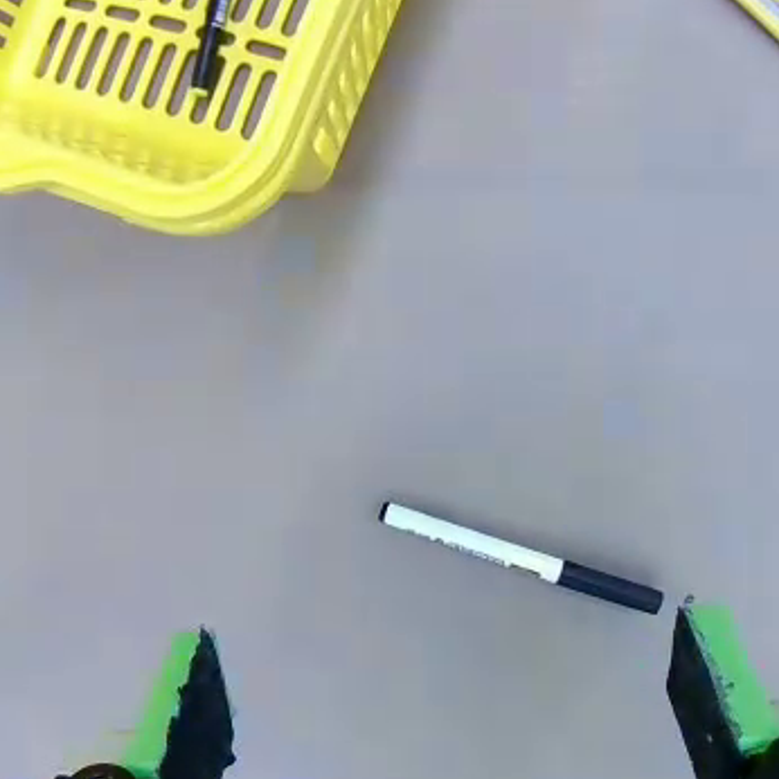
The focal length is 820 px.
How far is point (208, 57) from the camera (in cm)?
35.6
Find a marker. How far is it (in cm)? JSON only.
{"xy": [575, 577], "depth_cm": 36.2}
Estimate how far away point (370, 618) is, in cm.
38.4
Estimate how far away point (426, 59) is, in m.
0.362
